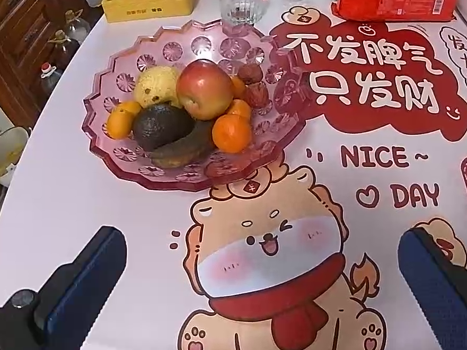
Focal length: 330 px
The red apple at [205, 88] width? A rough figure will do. About 3in.
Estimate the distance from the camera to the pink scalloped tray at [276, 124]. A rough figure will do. About 15in.
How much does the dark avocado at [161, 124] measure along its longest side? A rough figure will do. About 3in.
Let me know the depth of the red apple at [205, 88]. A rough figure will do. About 14in.
